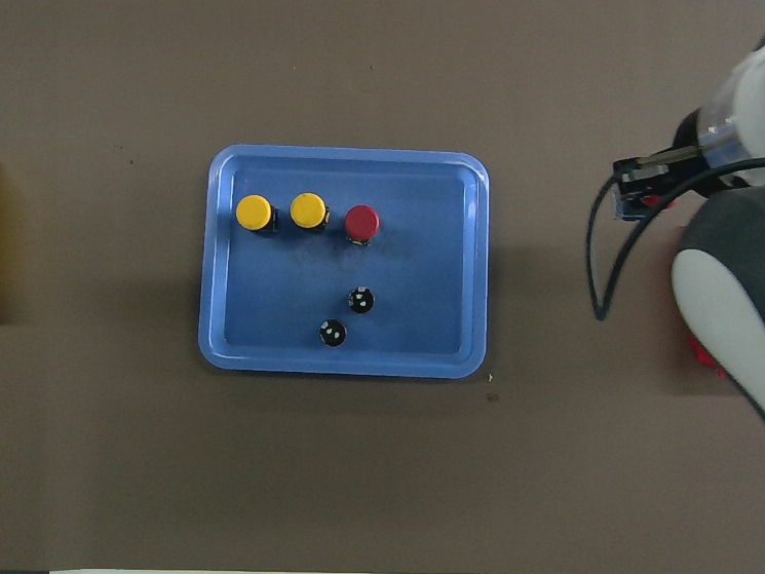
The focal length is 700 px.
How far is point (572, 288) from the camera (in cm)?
84.8
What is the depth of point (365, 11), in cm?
88.8
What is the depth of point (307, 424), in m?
0.836
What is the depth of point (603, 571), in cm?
81.3
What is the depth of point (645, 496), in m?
0.816
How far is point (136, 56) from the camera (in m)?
0.882
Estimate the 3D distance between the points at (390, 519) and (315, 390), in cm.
17.0
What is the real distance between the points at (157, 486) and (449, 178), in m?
0.500
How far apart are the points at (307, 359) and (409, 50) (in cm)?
40.0
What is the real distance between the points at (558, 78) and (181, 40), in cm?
47.5
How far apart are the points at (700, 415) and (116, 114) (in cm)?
79.6
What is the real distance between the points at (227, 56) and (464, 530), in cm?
63.7
